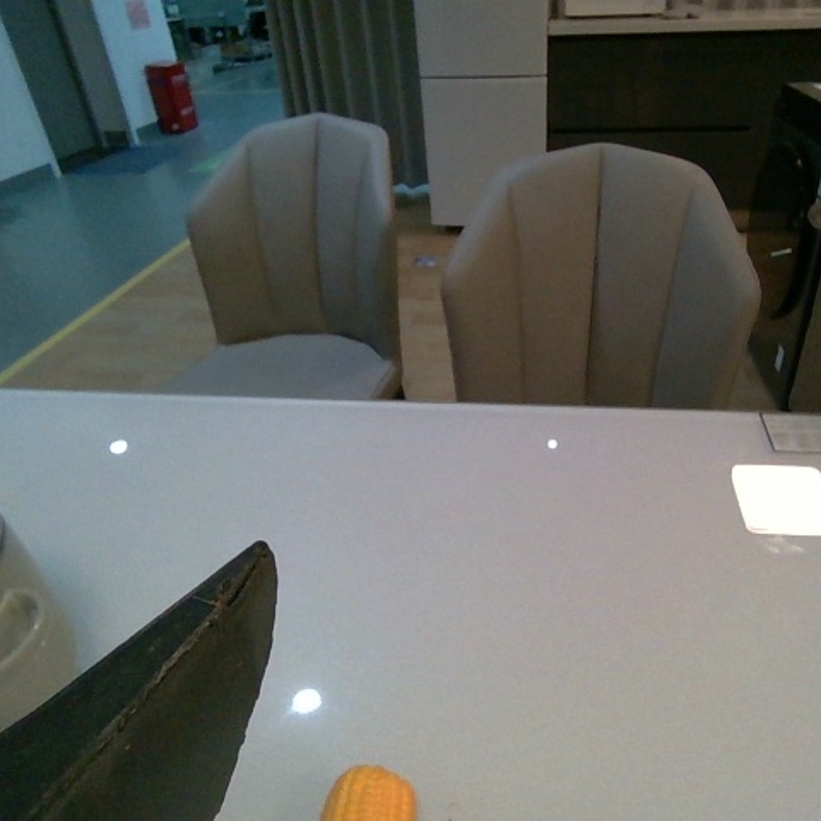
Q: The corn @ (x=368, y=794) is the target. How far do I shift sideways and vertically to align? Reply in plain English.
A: To point right at the corn @ (x=368, y=794), I need to shift 7.8 cm to the left and 28.4 cm down.
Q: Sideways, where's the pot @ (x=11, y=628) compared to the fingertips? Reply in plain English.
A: Relative to the jaws, the side-to-side position of the pot @ (x=11, y=628) is 29.2 cm to the left.
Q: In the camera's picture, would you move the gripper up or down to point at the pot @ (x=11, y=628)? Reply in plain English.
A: To be aimed dead at the pot @ (x=11, y=628), I should move in my camera view down.
